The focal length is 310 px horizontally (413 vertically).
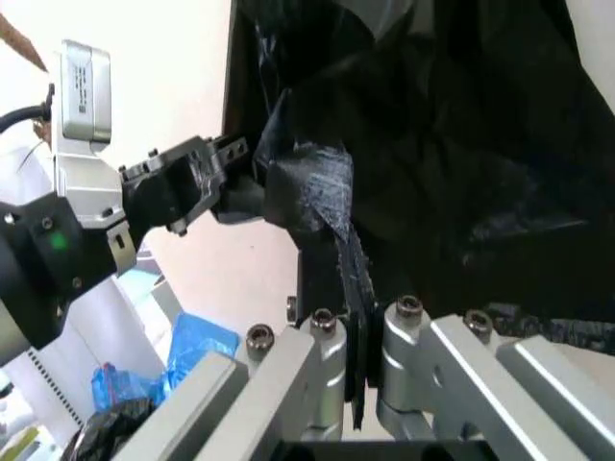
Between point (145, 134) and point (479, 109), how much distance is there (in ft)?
1.66

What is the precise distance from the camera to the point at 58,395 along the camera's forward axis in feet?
3.29

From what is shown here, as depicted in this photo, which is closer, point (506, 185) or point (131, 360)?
point (506, 185)

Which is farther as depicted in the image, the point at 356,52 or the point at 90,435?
the point at 90,435

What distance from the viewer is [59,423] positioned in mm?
1020

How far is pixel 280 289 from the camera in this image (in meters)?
0.53

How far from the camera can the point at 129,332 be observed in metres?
1.17

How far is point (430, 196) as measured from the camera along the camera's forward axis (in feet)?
0.96

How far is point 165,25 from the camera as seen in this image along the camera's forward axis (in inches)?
16.81

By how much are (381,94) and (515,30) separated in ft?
0.33

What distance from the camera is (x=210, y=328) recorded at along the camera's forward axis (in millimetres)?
658

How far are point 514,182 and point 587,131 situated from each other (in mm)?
55

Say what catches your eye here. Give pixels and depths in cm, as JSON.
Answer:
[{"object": "black strip", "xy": [351, 269], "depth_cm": 12.2}]

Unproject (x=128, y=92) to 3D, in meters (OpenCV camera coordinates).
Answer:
(-0.290, -0.174, 0.512)

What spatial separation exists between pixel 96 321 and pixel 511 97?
1.27 metres

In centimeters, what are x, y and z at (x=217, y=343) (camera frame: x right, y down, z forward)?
(-17.7, 17.0, 64.2)

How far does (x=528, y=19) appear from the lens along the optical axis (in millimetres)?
224

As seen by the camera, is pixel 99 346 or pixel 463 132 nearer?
pixel 463 132
